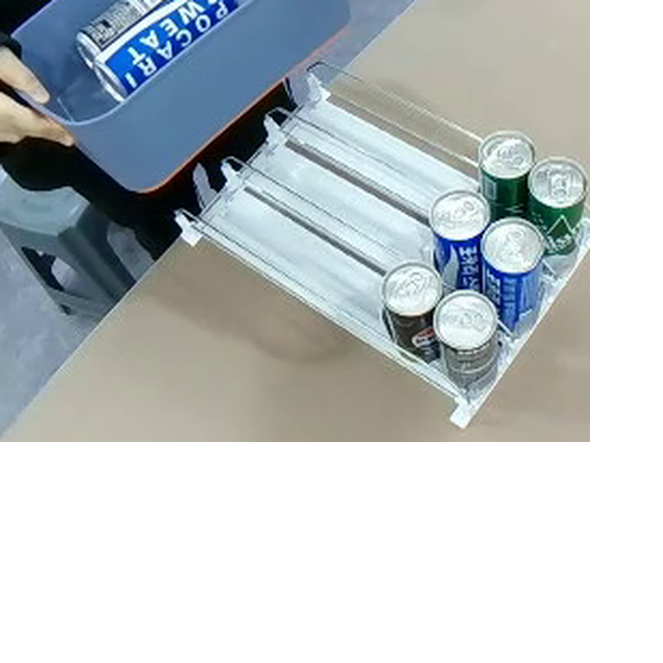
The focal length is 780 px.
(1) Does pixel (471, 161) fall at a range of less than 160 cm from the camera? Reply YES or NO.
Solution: YES
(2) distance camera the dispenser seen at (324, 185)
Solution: roughly 84.8 cm
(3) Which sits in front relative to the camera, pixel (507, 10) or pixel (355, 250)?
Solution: pixel (355, 250)
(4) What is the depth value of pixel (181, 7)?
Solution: roughly 66.3 cm
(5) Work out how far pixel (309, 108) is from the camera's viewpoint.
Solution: roughly 90.9 cm
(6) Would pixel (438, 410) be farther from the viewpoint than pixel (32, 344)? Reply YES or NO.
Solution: NO
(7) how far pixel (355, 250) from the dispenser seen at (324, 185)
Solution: roughly 9.0 cm
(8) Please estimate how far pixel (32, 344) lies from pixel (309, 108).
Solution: roughly 130.1 cm
